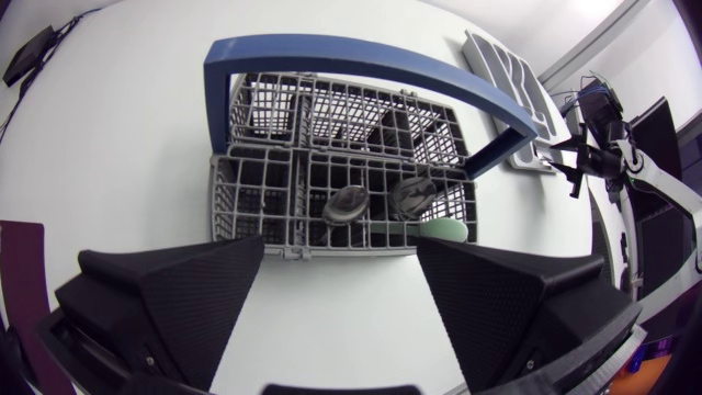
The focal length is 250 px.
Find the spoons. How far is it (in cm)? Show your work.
Pixel: (349, 203)
Edge pixels: (322, 217), (368, 194)
Span in pixels = √((368 − 322)² + (217 − 194)²) = 51 px
Real span ≈ 3.2 cm
Depth = focal length × real span ÷ span in pixels = 250 × 3.2 ÷ 51 = 15.7 cm
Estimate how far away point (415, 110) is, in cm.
23.3
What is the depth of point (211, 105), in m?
0.109
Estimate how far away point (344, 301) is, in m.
0.260
